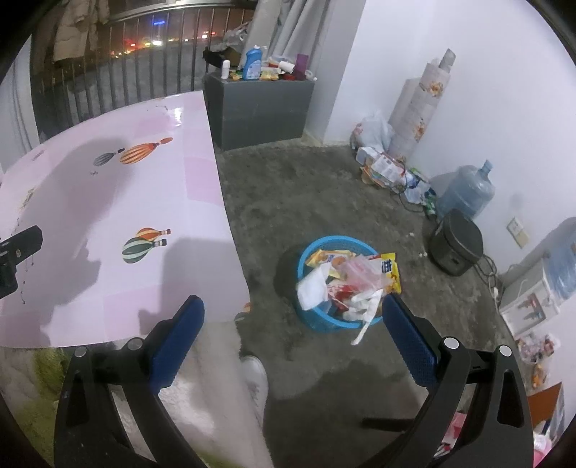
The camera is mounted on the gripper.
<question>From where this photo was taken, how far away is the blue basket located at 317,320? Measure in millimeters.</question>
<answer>511 mm</answer>
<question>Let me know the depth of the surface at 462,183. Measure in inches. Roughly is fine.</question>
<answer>36 in</answer>
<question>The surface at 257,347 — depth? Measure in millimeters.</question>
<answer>580 mm</answer>
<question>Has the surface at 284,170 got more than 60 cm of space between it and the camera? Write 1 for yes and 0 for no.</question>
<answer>1</answer>
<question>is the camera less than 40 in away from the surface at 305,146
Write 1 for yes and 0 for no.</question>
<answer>0</answer>
